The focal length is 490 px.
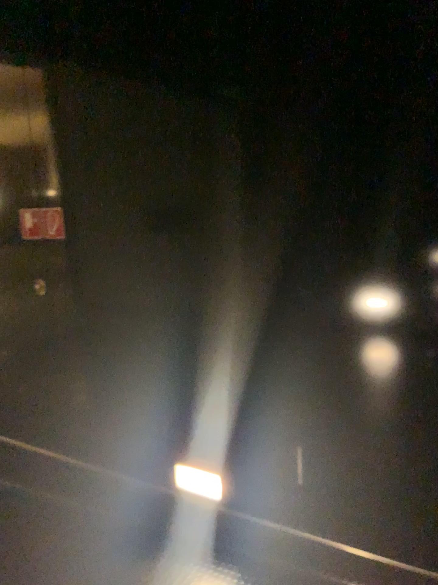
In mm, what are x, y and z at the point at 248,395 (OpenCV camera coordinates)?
(130, 463, 2086)

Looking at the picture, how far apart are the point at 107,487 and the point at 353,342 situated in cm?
169

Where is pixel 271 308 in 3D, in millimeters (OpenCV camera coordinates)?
(212, 89, 1952)

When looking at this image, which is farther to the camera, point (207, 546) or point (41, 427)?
point (41, 427)

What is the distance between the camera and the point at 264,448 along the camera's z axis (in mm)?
2098

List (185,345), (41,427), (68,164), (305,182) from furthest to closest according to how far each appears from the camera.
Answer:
(41,427) → (68,164) → (185,345) → (305,182)

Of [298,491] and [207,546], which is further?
[207,546]

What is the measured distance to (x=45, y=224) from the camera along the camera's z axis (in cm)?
255

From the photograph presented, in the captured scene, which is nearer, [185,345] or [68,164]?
[185,345]

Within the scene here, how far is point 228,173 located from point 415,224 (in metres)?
0.73

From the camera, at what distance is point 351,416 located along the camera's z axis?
6.07ft

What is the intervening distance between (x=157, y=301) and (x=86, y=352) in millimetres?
574

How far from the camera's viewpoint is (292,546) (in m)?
2.10

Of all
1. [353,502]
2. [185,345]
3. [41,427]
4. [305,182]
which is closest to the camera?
[305,182]

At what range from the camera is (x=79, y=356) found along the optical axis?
8.46 ft

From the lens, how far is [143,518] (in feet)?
8.16

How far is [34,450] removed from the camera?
2.87 m

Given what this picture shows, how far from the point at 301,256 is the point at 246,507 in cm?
118

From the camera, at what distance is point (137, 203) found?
87.0 inches

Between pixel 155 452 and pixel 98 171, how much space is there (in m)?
1.40

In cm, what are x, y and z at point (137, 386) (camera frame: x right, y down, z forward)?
(-40, 49, 240)

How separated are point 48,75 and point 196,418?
1761 mm

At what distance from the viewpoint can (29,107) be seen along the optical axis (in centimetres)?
252
